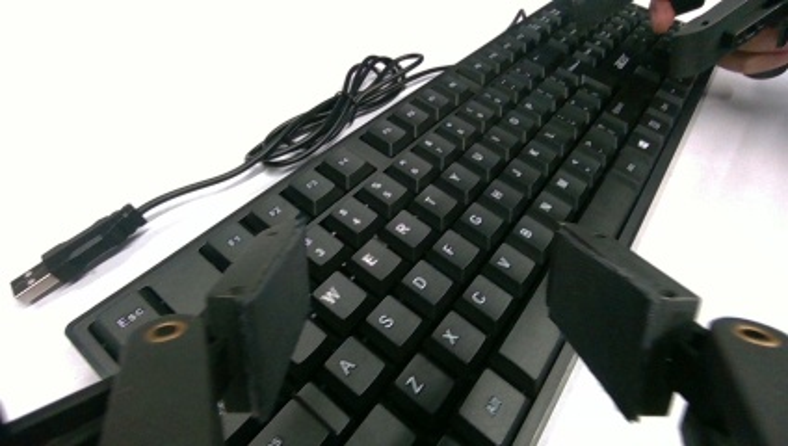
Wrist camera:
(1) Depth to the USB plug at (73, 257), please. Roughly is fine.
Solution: 14 cm
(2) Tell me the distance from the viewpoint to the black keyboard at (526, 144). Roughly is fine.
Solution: 20 cm
